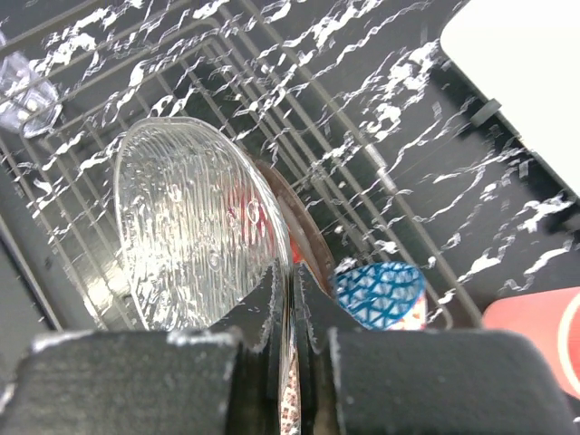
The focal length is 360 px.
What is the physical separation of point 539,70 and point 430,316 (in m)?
0.270

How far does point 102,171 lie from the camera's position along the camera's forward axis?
0.388 metres

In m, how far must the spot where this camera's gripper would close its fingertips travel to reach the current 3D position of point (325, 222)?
0.232

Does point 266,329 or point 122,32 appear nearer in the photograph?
point 266,329

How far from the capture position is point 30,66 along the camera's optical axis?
386 millimetres

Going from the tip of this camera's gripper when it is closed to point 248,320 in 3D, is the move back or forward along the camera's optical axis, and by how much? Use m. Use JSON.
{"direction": "back", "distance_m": 0.066}

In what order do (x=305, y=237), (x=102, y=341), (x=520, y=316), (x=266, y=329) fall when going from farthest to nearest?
(x=520, y=316) > (x=305, y=237) > (x=266, y=329) > (x=102, y=341)

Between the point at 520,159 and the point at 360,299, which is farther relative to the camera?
the point at 520,159

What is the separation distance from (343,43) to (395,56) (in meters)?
0.064

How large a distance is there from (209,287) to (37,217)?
301 mm

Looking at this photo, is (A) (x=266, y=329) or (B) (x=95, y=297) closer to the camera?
(A) (x=266, y=329)

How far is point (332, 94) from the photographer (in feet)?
1.332

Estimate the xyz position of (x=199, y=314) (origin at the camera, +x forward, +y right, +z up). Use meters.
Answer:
(0.195, -0.052, -0.052)

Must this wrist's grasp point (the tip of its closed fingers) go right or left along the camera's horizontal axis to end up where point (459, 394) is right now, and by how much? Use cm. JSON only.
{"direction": "right", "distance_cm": 1.6}

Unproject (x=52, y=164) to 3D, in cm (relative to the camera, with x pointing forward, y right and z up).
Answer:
(39.0, -26.8, 6.3)

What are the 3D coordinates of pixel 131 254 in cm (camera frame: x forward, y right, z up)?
(21.6, -9.9, -2.0)

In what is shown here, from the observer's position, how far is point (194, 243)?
0.195 m

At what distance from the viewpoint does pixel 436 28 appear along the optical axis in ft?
1.389

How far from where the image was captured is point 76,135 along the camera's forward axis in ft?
1.299

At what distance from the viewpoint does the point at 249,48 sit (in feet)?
1.368

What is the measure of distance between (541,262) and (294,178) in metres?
0.275

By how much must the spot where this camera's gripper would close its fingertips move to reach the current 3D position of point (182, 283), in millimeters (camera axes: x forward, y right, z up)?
(53, -61, -16)

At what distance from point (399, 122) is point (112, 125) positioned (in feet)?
1.062

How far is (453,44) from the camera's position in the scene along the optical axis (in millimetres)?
382

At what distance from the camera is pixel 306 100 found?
40.5 centimetres

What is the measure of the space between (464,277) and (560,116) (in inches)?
7.35

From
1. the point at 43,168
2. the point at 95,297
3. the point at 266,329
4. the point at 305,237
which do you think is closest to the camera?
the point at 266,329
